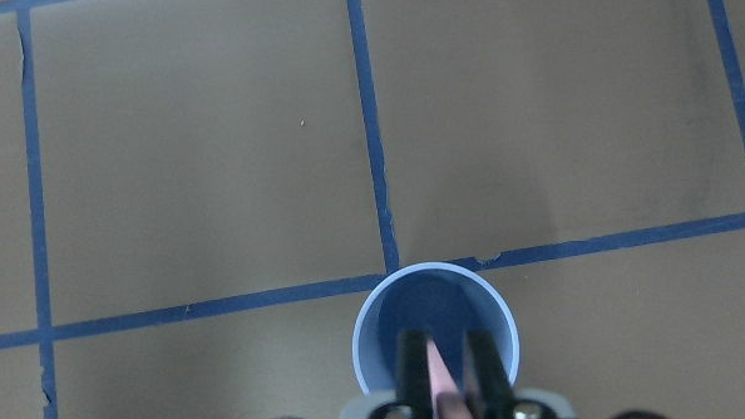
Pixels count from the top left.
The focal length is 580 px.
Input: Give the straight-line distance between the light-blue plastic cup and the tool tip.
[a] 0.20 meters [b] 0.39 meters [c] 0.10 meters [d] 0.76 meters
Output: [a]
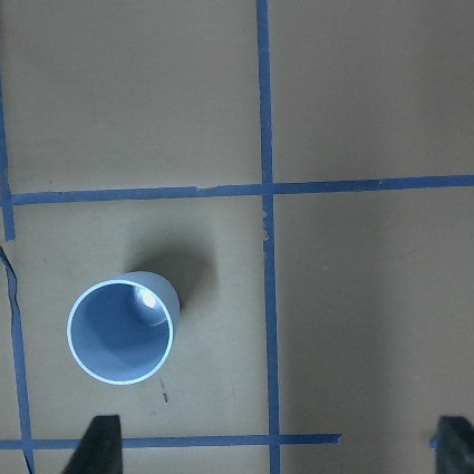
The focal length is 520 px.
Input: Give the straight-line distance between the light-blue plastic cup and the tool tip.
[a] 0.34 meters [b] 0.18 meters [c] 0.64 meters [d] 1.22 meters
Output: [a]
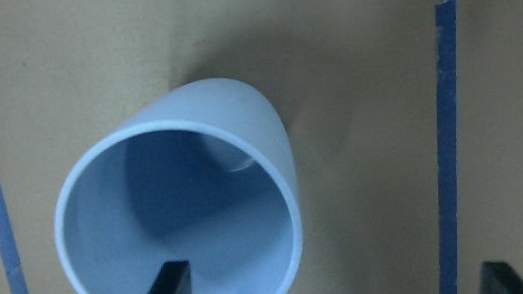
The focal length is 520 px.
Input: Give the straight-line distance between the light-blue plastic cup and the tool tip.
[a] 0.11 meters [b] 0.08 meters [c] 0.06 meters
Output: [a]
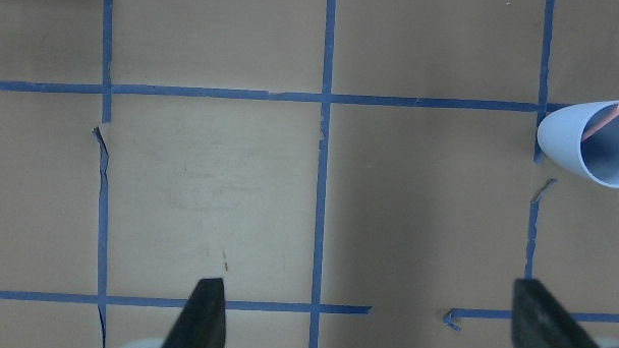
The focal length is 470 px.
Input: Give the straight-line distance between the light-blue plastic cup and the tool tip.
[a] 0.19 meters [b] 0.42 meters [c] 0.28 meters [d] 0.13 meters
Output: [b]
